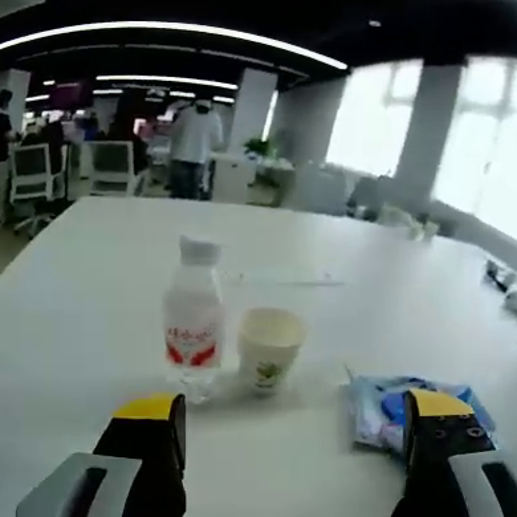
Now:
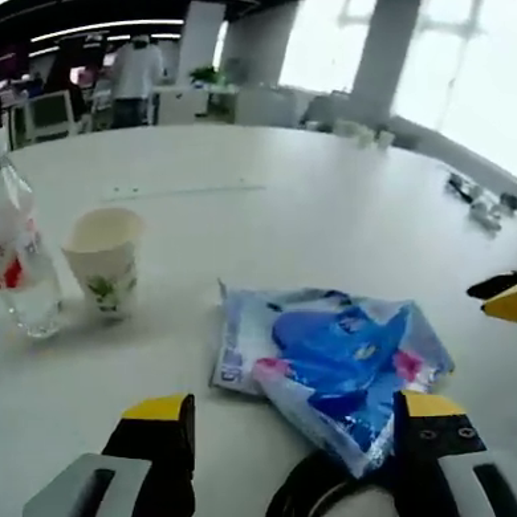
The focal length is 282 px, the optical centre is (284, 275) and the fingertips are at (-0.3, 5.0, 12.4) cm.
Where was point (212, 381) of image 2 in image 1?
[352, 438]
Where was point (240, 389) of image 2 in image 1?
[371, 443]
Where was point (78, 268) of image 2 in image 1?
[251, 353]
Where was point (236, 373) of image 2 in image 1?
[369, 433]
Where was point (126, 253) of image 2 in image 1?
[298, 349]
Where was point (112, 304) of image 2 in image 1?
[269, 383]
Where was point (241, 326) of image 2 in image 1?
[364, 402]
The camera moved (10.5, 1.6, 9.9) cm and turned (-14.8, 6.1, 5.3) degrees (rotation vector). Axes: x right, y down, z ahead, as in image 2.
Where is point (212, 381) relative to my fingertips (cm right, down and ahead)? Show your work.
Match in image 1: (352, 438)
Lens distortion: too large to triangulate
Depth ≈ 18.3 cm
Right of the camera ≈ -5.0 cm
Down from the camera ≈ 7.4 cm
Offset = (right, down, depth) - fingertips = (-5.0, 7.4, 18.3) - (-0.3, 5.0, 12.4) = (-4.7, 2.4, 5.9) cm
If I closed now, would that point be between the fingertips? no
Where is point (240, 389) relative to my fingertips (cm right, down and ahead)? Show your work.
Match in image 1: (371, 443)
Lens distortion: too large to triangulate
Depth ≈ 18.4 cm
Right of the camera ≈ -3.0 cm
Down from the camera ≈ 8.0 cm
Offset = (right, down, depth) - fingertips = (-3.0, 8.0, 18.4) - (-0.3, 5.0, 12.4) = (-2.7, 3.0, 6.0) cm
If I closed now, would that point be between the fingertips? no
